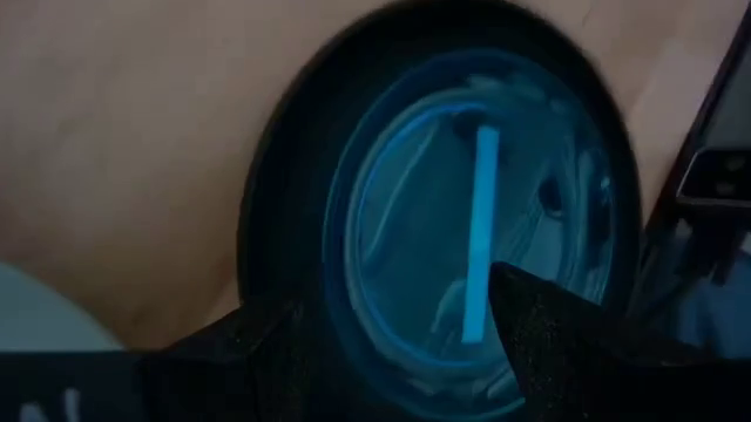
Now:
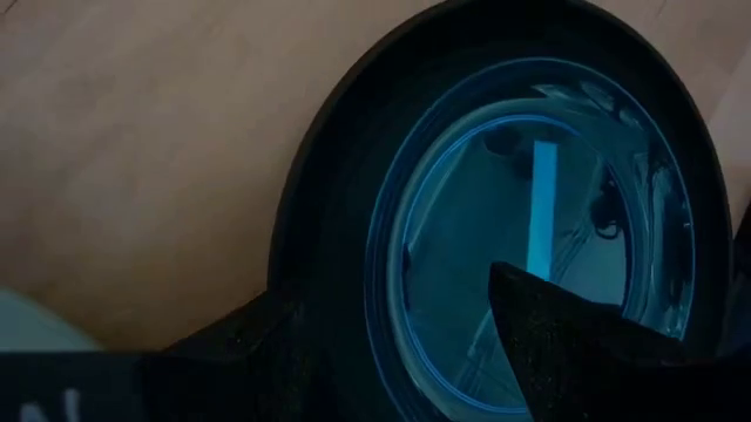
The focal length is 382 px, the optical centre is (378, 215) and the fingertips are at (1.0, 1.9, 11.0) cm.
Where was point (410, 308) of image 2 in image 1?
[368, 281]
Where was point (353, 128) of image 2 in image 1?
[311, 116]
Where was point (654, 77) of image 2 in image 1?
[579, 70]
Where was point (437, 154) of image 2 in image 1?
[388, 137]
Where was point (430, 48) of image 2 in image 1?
[380, 43]
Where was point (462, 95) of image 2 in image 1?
[411, 85]
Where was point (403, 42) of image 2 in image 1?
[354, 38]
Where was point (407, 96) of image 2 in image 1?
[360, 87]
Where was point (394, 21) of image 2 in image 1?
[344, 20]
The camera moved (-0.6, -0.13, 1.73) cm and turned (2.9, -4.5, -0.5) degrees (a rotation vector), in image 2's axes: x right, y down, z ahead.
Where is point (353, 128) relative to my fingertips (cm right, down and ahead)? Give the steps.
Match in image 1: (311, 116)
Lens distortion: small, but the shift is too small to rely on once the turn is undone
Estimated depth: about 12.4 cm
Right of the camera = (x - centre x) * depth / focal length = (353 - 378) * 12.4 / 382 = -0.8 cm
Down from the camera = (y - centre y) * depth / focal length = (128 - 215) * 12.4 / 382 = -2.8 cm
From the fingertips = (right, down, depth) - fingertips = (-0.8, -2.8, 12.4) - (1.0, 1.9, 11.0) = (-1.8, -4.7, 1.4) cm
Would the fingertips close on that exact spot? no
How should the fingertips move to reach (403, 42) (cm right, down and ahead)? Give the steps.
Match in image 1: (354, 38)
Lens distortion: small
Without the rotation = (354, 38) rotated by (-2.9, 4.5, 0.5) degrees = (386, 61)
Shift in y = 61 - 42 = 19 px
Pixels from centre = 61 - 215 = -154 px
Depth = (focal length * move down - pixels from centre * move ahead) / shift = (382 * (-0.13) - (-154) * 1.73) / 19 = (-49.66 - (-266.42)) / 19 = 216.76 / 19 = 11.4 cm
Right of the camera = (x - centre x) * depth / focal length = (403 - 378) * 11.4 / 382 = 0.7 cm
Down from the camera = (y - centre y) * depth / focal length = (42 - 215) * 11.4 / 382 = -5.2 cm
From the fingertips = (right, down, depth) - fingertips = (0.7, -5.2, 11.4) - (1.0, 1.9, 11.0) = (-0.3, -7.1, 0.4) cm
Would the fingertips close on that exact spot? no
